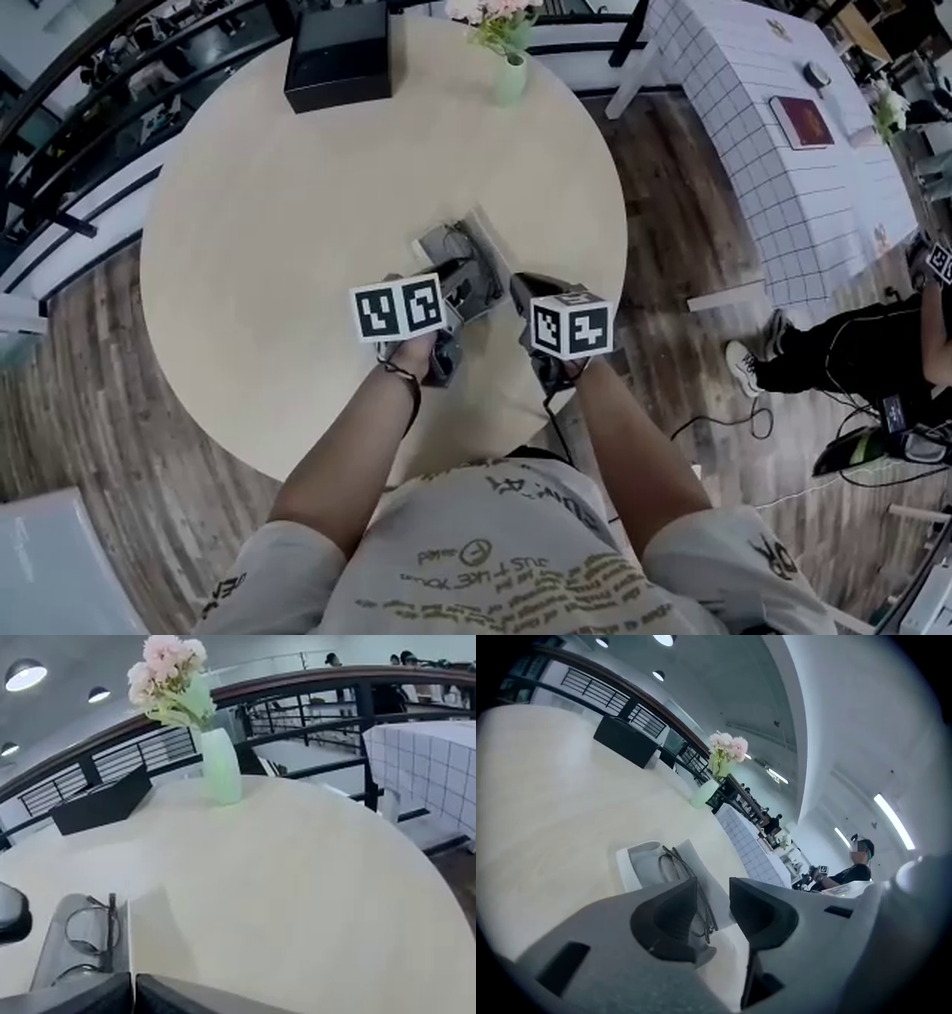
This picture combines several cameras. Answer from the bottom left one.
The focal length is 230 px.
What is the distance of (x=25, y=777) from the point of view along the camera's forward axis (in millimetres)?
715

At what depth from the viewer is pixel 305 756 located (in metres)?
3.786

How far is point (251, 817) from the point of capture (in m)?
0.353

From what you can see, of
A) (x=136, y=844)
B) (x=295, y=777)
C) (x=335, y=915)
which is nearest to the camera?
(x=335, y=915)

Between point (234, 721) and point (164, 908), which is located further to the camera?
point (234, 721)

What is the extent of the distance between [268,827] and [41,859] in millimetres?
453

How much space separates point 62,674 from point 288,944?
5.659m

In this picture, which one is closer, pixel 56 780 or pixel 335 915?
pixel 335 915

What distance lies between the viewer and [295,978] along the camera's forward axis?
134 millimetres

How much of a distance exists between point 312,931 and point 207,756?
1.004 ft

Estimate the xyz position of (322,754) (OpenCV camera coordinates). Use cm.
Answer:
(122.8, -98.1, 344.9)

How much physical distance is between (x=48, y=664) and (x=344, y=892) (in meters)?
5.503

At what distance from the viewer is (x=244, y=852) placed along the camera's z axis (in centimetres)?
27.3

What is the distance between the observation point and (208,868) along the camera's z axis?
0.826 feet

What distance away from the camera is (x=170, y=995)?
7.1 cm

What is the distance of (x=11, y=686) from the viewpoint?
150.0 cm

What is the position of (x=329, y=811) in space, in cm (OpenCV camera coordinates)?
(12.5, -1.9, 33.5)

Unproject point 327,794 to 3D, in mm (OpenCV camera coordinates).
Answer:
(141, -47, 386)

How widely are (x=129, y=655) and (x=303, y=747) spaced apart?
3.828 m

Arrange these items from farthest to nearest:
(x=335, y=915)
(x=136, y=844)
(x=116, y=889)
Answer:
(x=136, y=844), (x=116, y=889), (x=335, y=915)

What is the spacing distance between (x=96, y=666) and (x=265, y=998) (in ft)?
18.702

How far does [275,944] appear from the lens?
0.523 ft

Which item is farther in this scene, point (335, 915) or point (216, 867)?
point (216, 867)
